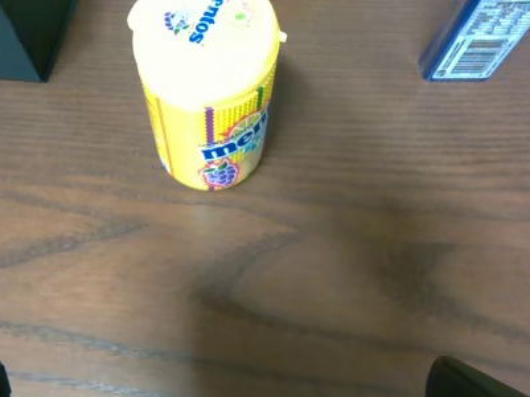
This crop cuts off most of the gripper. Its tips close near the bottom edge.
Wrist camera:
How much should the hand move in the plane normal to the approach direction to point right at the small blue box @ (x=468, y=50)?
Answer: 13.8 cm to the right / 6.6 cm up
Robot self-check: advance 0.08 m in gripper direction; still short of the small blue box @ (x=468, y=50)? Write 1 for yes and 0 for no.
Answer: 1
